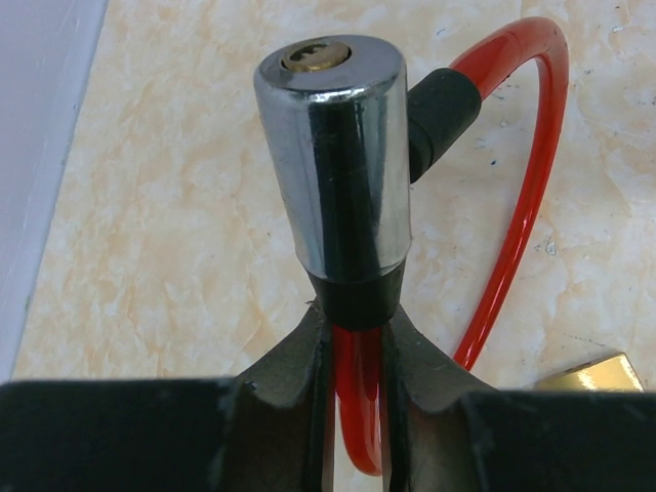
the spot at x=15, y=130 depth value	43.9cm.
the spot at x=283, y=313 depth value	31.9cm.
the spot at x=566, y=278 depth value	24.5cm.
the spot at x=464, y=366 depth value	25.9cm.
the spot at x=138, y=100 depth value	41.8cm.
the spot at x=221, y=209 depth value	35.7cm.
